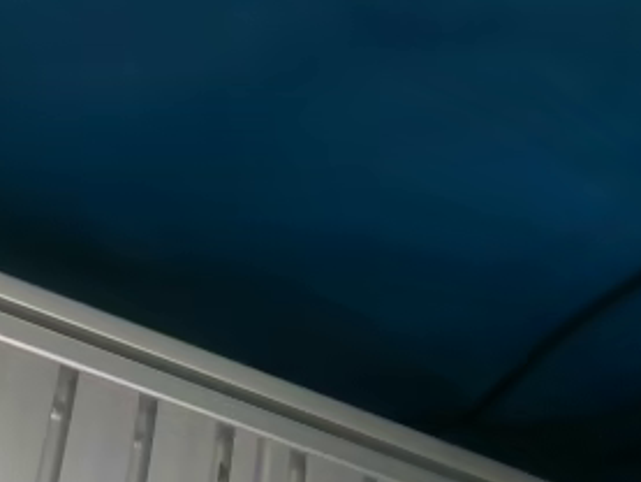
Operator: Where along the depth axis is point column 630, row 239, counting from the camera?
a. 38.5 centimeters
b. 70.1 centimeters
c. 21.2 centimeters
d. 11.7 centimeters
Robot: b
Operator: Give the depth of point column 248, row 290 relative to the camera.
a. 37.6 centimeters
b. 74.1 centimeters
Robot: b
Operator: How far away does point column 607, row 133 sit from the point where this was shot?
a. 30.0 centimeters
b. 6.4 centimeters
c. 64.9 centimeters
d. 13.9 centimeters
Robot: c
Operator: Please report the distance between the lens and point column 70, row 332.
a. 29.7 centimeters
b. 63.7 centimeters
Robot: b
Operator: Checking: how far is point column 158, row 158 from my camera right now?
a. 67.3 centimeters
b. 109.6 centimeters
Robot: a
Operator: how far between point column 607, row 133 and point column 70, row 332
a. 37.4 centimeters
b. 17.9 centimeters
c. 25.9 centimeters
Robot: c
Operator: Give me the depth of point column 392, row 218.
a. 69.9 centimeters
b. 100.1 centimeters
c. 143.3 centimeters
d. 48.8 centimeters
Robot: a
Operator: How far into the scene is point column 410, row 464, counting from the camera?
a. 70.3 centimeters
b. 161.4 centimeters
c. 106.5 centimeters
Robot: a
